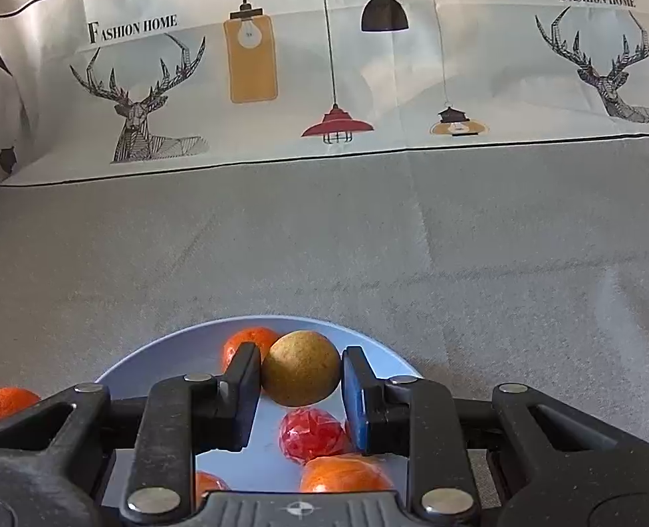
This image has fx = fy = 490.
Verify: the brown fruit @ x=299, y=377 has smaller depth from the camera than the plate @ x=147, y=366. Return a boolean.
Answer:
true
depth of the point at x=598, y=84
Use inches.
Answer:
About 22.0 inches.
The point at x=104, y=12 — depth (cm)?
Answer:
It's roughly 55.5 centimeters from the lens.
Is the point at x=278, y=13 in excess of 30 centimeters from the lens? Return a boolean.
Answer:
true
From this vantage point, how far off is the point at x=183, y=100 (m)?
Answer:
About 0.598 meters from the camera.
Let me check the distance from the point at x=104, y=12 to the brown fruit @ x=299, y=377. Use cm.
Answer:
It comes to 62.5 centimeters.
